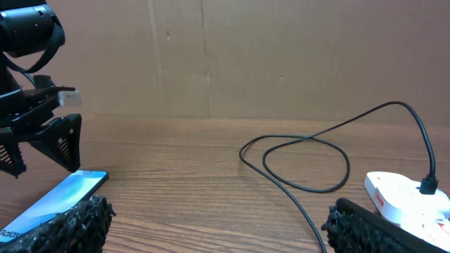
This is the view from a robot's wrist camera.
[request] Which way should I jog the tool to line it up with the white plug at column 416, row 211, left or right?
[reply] right
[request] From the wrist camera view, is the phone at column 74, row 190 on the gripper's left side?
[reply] yes
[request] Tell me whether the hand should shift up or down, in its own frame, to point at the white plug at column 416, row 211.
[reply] down
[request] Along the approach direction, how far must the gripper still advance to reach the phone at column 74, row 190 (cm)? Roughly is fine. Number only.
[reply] 23
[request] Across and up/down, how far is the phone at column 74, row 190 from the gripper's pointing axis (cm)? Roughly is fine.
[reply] left 25, then down 19
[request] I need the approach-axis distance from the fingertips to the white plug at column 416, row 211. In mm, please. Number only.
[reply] 124
